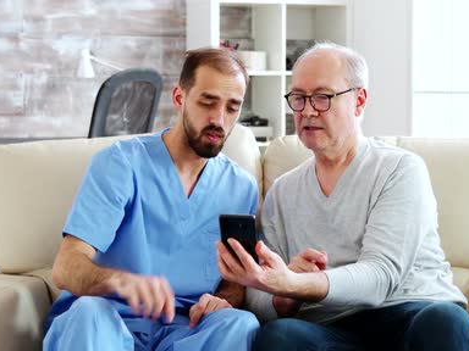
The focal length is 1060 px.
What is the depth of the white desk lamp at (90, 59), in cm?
537.9
